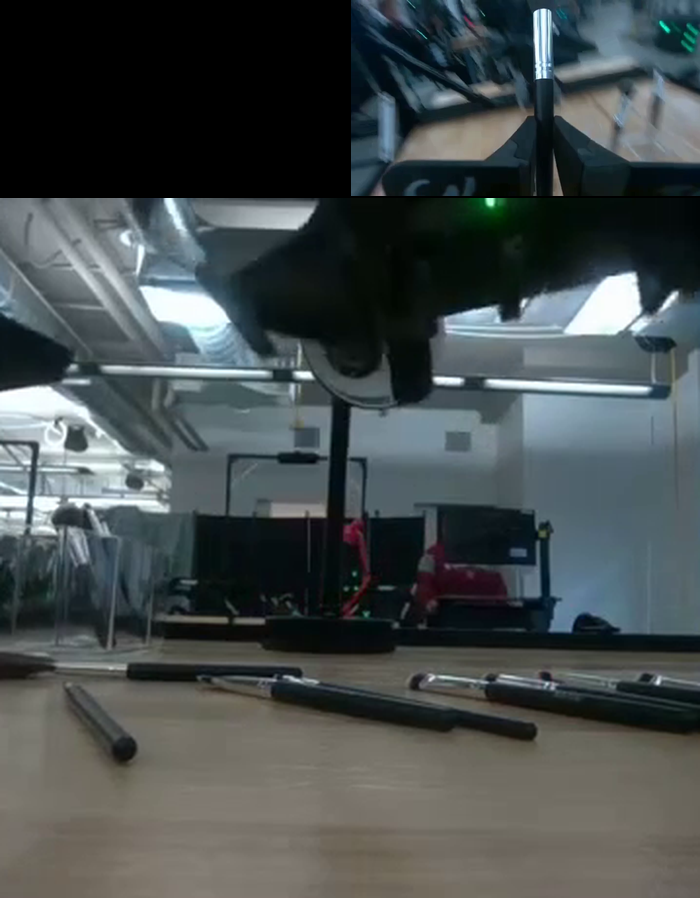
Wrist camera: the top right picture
(1) How much must you move, and which ways, to put your fingers on the single brush at (542, 65)?
Solution: left: 0.0 inches; up: 1.5 inches; forward: 0.2 inches
